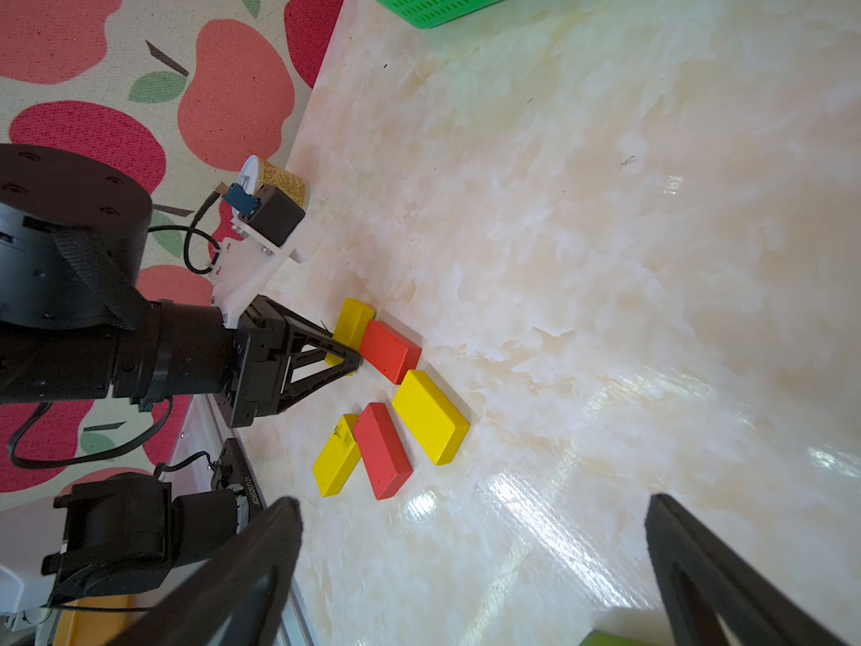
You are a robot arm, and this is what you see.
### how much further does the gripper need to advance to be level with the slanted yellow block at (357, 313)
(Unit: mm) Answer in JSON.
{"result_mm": 235}

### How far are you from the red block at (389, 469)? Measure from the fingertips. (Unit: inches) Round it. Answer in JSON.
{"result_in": 7}

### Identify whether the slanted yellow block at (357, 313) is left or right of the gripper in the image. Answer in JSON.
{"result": "left"}

